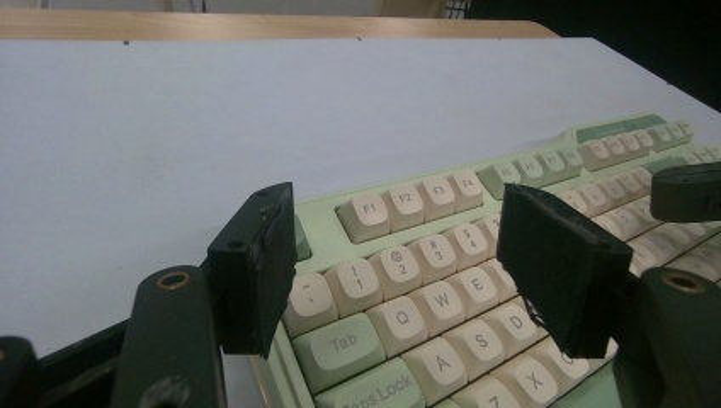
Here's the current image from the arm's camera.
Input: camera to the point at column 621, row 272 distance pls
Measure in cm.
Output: ~6.8 cm
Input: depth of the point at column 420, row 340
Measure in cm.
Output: ~13.1 cm
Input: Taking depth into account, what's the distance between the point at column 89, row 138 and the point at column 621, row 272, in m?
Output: ~0.241 m
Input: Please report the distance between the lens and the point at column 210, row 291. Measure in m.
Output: ~0.069 m
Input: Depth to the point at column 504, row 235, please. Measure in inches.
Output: ~4.1 in
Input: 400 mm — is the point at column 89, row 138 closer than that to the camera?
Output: yes
